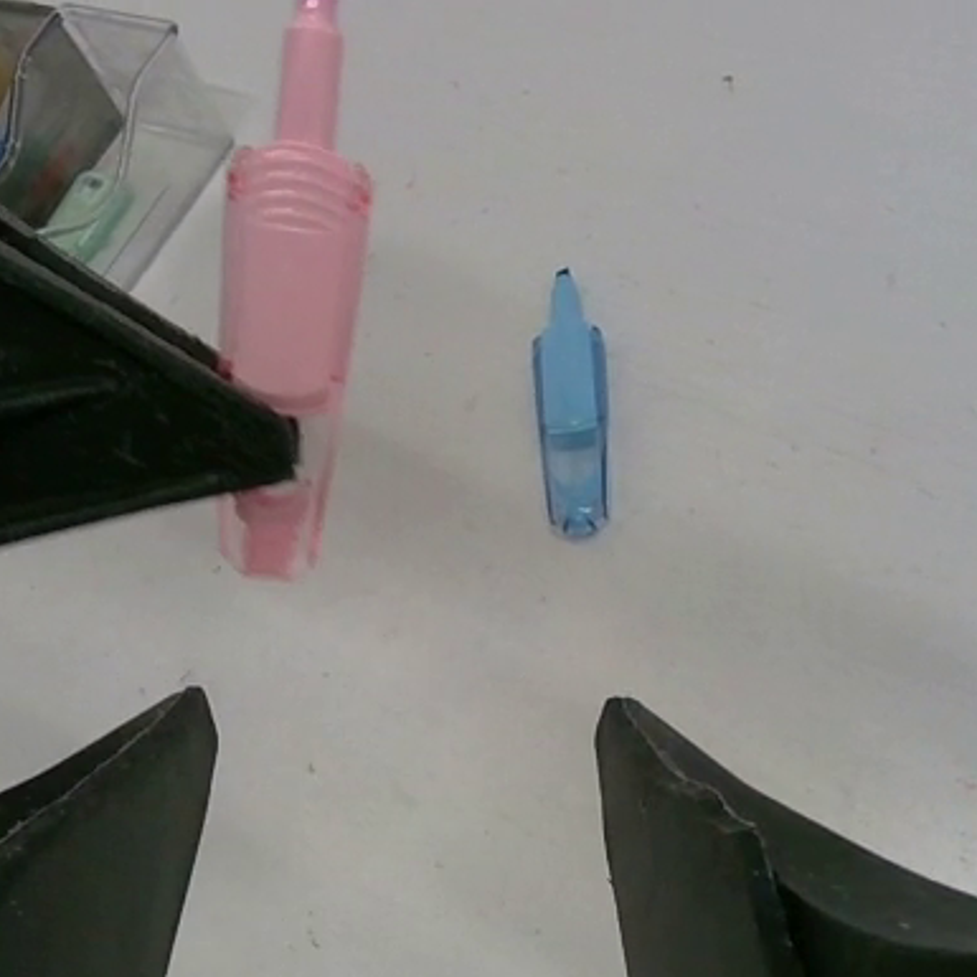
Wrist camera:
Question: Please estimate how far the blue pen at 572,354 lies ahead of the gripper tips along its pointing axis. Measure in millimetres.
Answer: The fingertips would come level with the blue pen at 572,354 after a forward move of 224 mm.

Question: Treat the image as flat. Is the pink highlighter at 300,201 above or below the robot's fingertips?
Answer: The pink highlighter at 300,201 appears above the robot's fingertips in the image.

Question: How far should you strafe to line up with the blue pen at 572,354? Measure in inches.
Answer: The lateral offset of the blue pen at 572,354 from the gripper fingertips is 2 in to the right.

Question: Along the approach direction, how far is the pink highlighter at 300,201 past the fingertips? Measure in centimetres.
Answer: In the gripper's forward direction, the gap from the tips to the pink highlighter at 300,201 measures 9 cm.

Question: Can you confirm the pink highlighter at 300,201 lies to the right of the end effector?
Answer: Nope.

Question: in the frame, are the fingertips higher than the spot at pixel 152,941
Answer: Yep.

